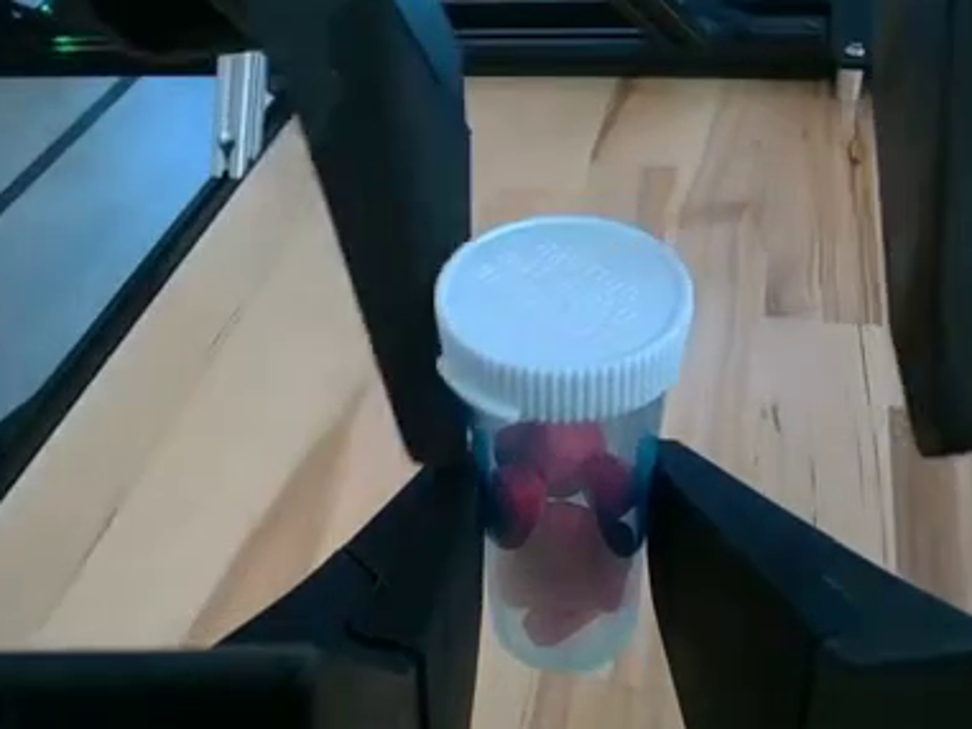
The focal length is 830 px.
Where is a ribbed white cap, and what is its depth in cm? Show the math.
Location: (562, 294)
Edges: (437, 319), (690, 319)
Span in the image = 690 - 437 = 253 px
Actual span ≈ 2.5 cm
Depth = focal length × actual span / span in the image = 830 × 2.5 / 253 = 8.2 cm
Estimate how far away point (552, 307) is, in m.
0.084
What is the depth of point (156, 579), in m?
0.279
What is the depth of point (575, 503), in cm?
9.1
